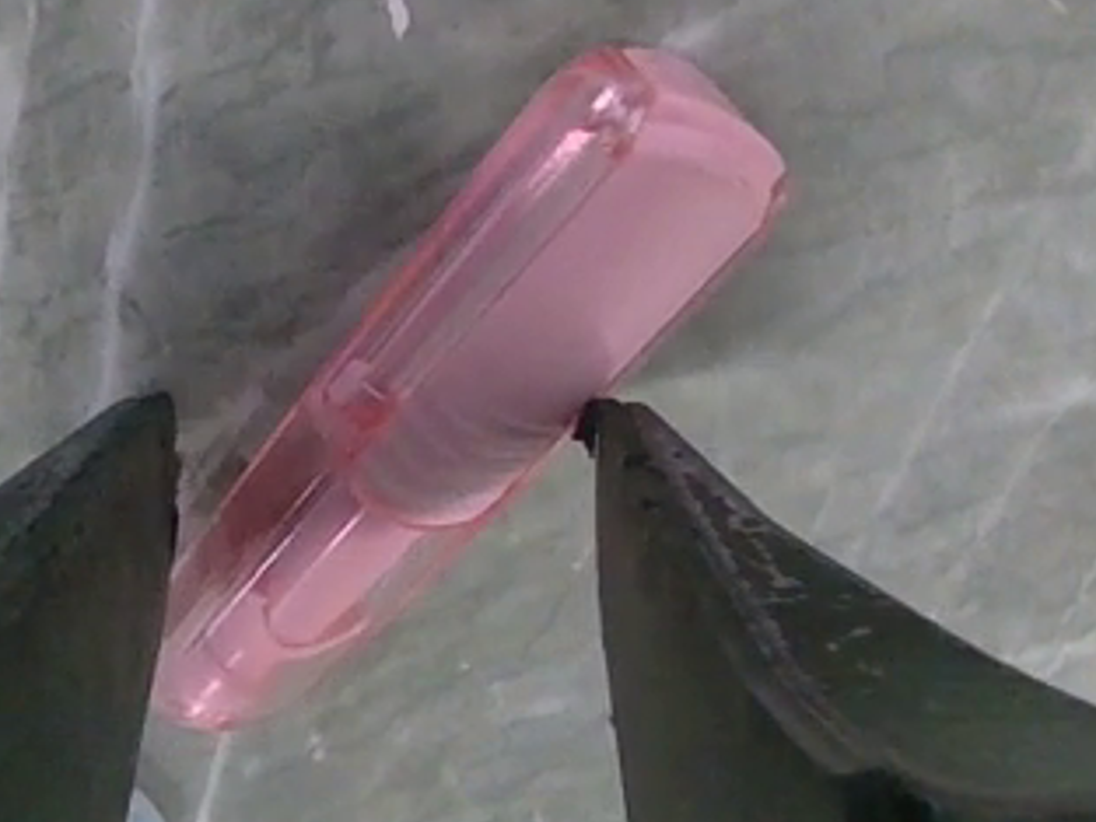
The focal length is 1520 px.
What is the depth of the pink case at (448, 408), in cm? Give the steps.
Physical size ~ 2.3 cm
Edge pixels: (357, 322), (527, 483)
Size in pixels = sqrt((527 - 357)**2 + (483 - 322)**2) = 234 px
Distance from the camera = focal length * physical size / size in pixels = 1520 * 2.3 / 234 = 14.9 cm
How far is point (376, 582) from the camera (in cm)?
14.9
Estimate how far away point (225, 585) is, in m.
0.150
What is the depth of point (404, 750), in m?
0.181
